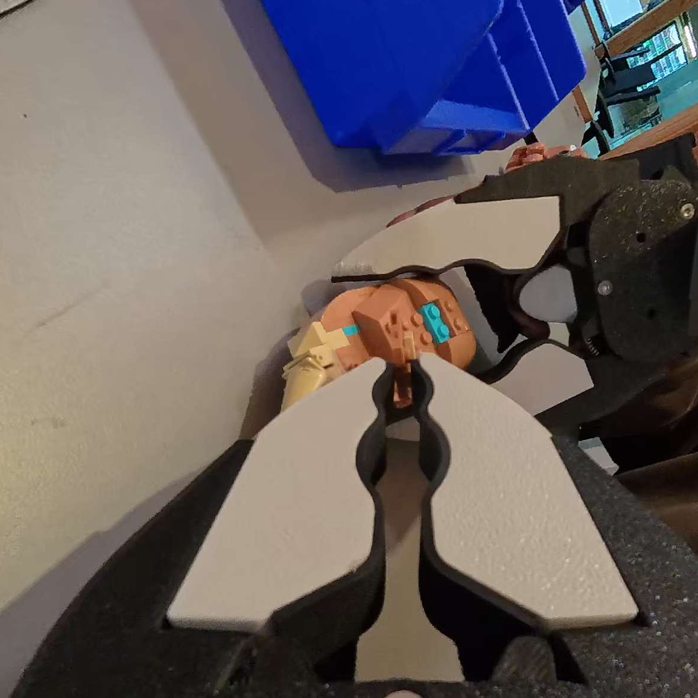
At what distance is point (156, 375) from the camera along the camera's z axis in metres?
0.151

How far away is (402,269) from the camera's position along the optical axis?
0.613 ft

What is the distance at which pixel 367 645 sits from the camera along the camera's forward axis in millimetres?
166

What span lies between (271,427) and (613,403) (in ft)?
0.509

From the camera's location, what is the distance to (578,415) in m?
0.189

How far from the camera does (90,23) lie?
0.181m

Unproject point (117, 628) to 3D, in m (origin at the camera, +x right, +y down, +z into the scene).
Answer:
(-0.030, 0.037, 0.063)

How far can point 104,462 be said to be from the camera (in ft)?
0.432

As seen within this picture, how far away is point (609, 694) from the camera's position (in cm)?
4.8

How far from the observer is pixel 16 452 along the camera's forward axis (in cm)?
12.0

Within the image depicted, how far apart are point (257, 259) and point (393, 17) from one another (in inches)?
4.70

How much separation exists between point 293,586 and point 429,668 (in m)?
0.159

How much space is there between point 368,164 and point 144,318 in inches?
6.92

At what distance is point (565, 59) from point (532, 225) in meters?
0.249

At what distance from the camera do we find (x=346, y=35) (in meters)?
0.234

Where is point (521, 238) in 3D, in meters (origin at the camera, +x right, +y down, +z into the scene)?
(0.068, -0.042, 0.184)

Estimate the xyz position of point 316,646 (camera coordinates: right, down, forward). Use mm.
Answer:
(-4, 44, 67)
